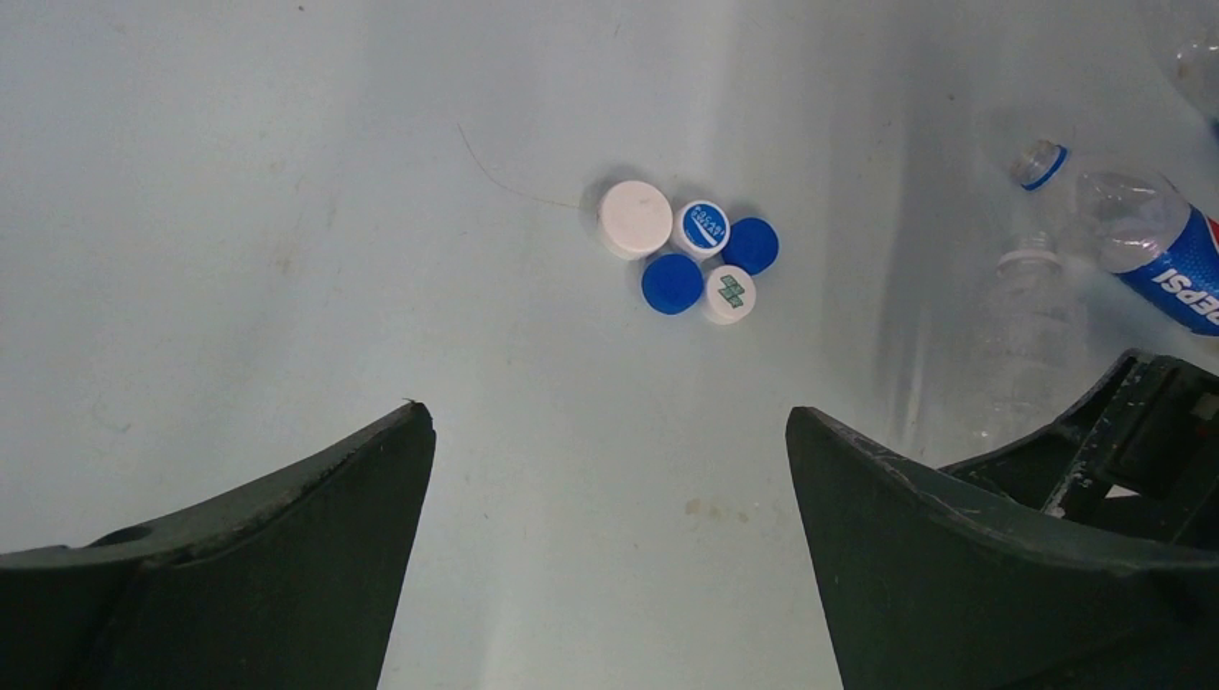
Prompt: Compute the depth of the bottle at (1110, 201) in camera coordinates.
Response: The depth is 37.7 cm.

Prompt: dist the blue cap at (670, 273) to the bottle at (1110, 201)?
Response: The distance is about 28.8 cm.

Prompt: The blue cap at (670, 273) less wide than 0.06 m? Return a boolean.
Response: true

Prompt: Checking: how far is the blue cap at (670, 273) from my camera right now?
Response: It's about 31.9 cm away.

